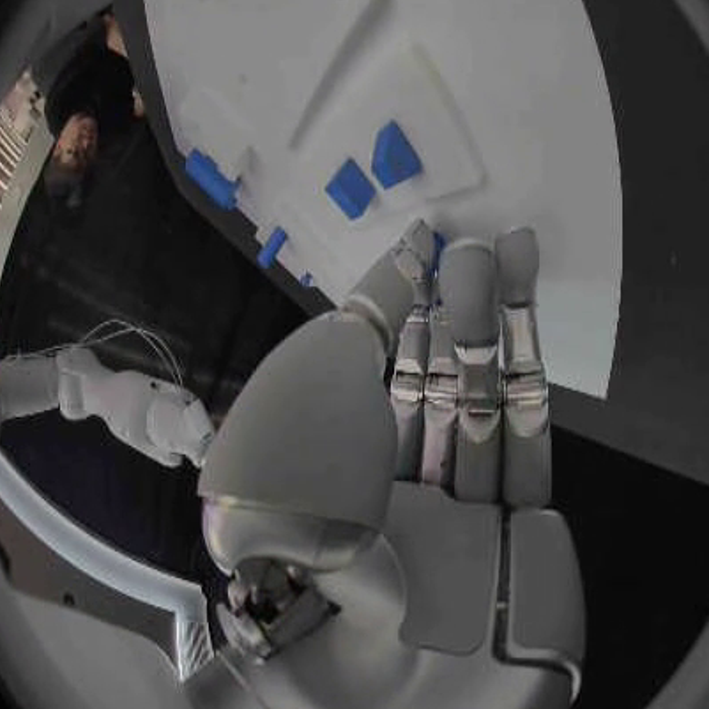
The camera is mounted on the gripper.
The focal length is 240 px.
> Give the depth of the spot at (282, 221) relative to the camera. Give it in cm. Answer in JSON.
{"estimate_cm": 21.7}
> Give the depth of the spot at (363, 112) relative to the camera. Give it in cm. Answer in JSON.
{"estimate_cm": 8.2}
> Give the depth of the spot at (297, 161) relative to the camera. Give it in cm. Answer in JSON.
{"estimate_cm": 14.3}
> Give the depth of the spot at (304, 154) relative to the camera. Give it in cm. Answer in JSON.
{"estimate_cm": 13.3}
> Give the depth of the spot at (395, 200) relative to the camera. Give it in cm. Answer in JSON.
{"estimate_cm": 11.6}
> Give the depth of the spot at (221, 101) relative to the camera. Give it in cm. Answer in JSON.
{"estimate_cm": 12.5}
